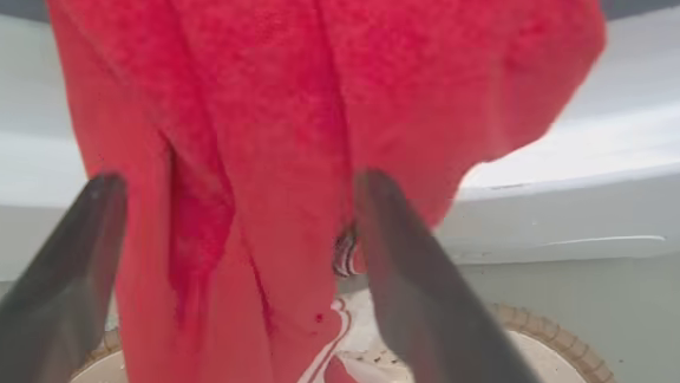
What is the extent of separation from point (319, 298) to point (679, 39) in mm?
125

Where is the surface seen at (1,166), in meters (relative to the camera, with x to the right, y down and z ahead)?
(-0.116, -0.008, 0.186)

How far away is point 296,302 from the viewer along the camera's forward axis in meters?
0.162

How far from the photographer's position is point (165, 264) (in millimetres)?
147

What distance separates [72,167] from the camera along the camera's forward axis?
0.643 feet

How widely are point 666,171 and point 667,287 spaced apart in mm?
338

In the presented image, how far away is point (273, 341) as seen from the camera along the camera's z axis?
17.3 cm

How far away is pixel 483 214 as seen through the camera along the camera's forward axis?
0.851 ft

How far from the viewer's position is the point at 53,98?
17.5 centimetres

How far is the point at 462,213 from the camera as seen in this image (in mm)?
253

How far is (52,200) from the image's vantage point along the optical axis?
0.202 metres

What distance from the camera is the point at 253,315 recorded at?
16.1 cm

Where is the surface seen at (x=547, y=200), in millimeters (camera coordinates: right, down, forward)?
(80, 3, 245)

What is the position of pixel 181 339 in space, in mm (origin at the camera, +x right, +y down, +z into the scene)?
(-45, 42, 164)
